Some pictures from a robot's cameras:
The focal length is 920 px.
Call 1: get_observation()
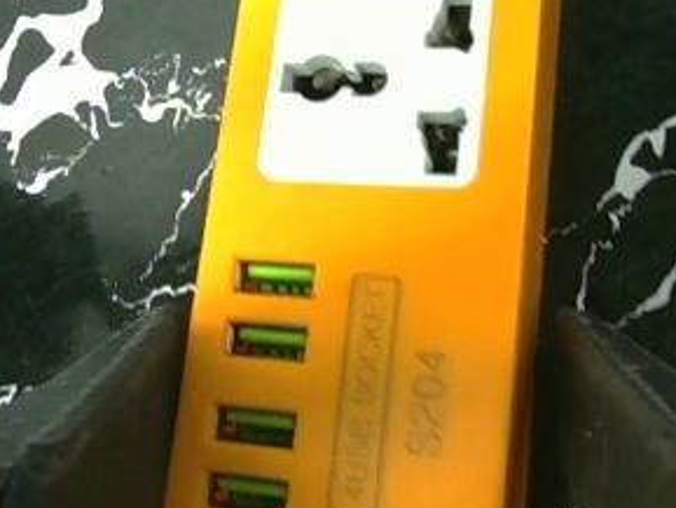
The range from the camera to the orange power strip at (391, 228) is 13.3 cm.
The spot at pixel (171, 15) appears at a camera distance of 18.9 cm.
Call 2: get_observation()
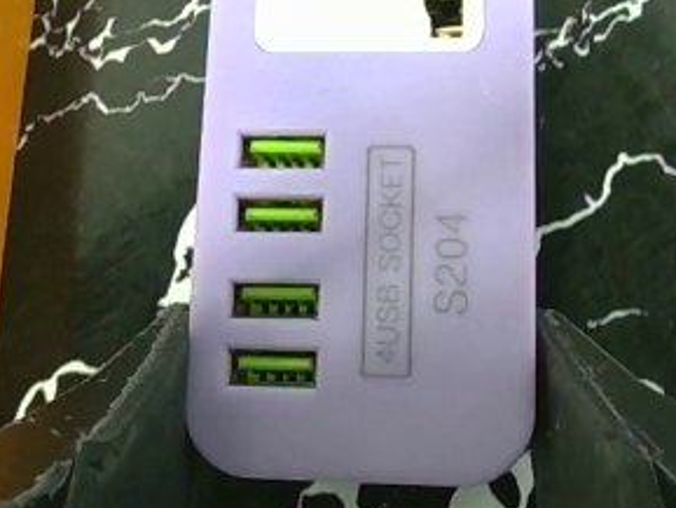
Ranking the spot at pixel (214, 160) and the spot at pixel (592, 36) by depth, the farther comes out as the spot at pixel (592, 36).
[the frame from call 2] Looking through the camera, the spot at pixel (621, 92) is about 16.2 cm away.
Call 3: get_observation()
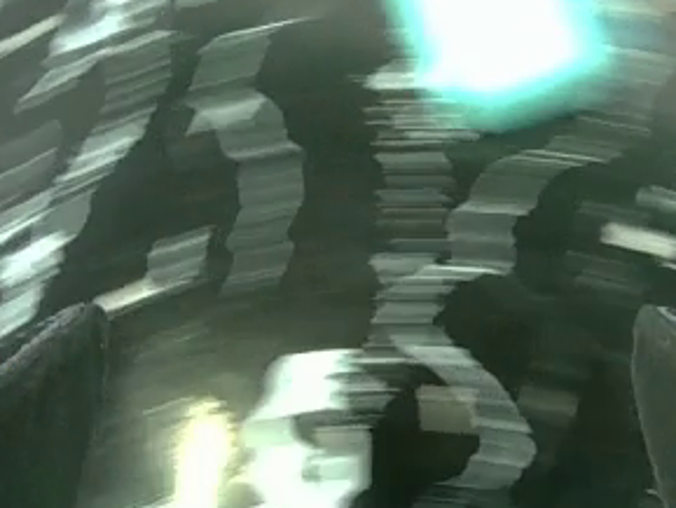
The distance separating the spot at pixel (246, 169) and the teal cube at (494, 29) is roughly 7.8 cm.
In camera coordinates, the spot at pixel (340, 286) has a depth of 24.1 cm.
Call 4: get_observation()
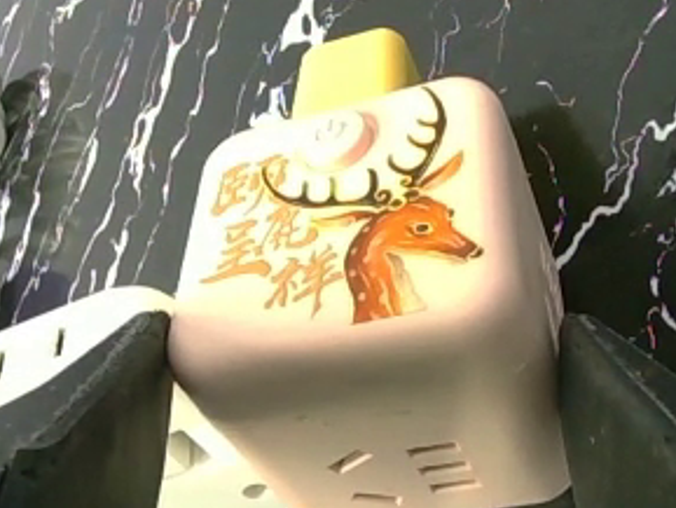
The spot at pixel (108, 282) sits 39.0 cm from the camera.
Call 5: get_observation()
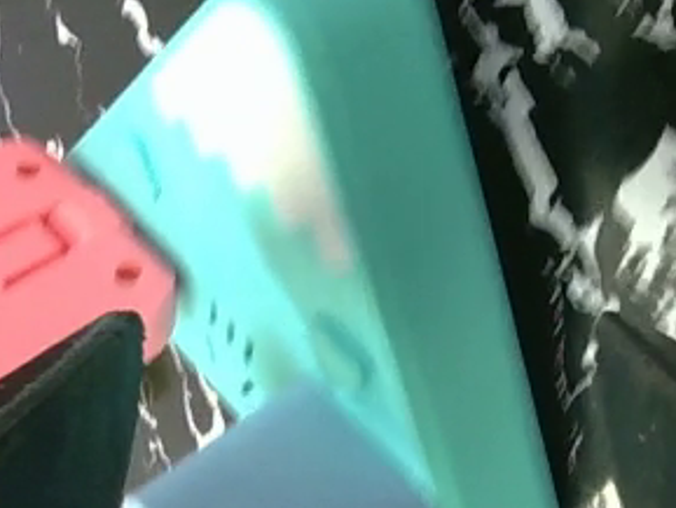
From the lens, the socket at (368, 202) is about 14.9 cm away.
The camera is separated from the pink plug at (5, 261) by 19.9 cm.
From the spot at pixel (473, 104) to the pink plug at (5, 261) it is 10.4 cm.
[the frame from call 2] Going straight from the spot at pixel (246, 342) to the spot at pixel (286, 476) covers 1.9 cm.
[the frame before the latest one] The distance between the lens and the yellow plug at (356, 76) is 18.4 cm.
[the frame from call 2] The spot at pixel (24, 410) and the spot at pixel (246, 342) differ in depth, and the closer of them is the spot at pixel (246, 342).
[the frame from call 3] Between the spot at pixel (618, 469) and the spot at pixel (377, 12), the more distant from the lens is the spot at pixel (377, 12).
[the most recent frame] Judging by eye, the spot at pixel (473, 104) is 18.2 cm from the camera.
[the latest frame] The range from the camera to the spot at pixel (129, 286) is 20.0 cm.
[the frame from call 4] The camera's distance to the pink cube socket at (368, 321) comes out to 12.9 cm.
